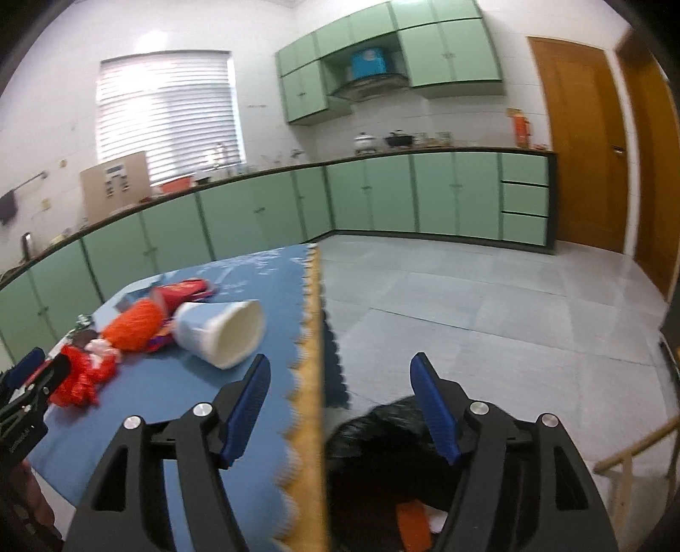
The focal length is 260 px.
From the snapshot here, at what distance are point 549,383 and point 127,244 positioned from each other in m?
2.237

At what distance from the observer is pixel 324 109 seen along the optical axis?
2292mm

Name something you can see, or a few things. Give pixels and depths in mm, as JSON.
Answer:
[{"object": "cup", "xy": [221, 333], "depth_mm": 204}, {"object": "black trash bag", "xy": [382, 458], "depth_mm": 369}, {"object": "grey tiled floor", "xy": [488, 306], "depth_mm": 1132}]

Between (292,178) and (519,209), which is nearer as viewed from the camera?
(519,209)

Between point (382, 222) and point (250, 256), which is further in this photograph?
point (382, 222)

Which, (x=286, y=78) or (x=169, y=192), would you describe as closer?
(x=169, y=192)

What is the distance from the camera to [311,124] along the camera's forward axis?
9.294 ft

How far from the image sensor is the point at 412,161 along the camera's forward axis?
1.949m

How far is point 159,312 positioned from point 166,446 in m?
0.293

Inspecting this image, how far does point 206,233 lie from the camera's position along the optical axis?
169.2cm

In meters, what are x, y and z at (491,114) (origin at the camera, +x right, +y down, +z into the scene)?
(1.405, -1.628, 1.718)

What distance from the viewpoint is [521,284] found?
1247mm

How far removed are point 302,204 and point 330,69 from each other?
1670 mm

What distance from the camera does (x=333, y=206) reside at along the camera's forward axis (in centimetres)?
267.2

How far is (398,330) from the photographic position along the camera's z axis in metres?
1.097

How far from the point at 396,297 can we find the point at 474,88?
198.0 cm

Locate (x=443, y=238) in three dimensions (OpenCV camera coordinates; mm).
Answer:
(882, -437, 2100)

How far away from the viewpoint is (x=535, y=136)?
1.560 meters
